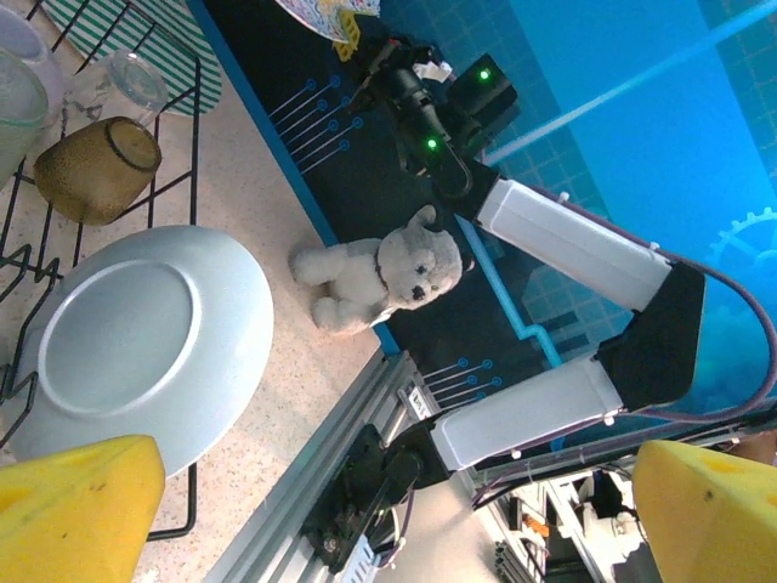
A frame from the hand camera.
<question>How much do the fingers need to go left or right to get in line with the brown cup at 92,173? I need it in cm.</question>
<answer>The horizontal offset in the image from the tool tip to the brown cup at 92,173 is 23.9 centimetres left.</answer>
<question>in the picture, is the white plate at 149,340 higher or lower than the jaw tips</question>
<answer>In the picture, the white plate at 149,340 appears higher than the jaw tips.</answer>
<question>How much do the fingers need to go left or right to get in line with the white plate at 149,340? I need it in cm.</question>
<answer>The horizontal offset in the image from the tool tip to the white plate at 149,340 is 15.7 centimetres left.</answer>
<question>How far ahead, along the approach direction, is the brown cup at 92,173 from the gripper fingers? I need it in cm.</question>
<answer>Measured along the approach axis, the fingertips are short of the brown cup at 92,173 by 29.8 centimetres.</answer>
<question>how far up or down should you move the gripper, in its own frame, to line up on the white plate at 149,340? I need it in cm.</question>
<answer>The up/down move of the end effector in its own frame that lines it up with the white plate at 149,340 is 9.2 centimetres down.</answer>
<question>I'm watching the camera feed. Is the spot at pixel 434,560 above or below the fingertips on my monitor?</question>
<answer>The spot at pixel 434,560 appears below the fingertips in the photo.</answer>
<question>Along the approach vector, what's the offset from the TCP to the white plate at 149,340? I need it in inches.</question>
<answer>Measured along the approach axis, the fingertips are short of the white plate at 149,340 by 7.2 inches.</answer>
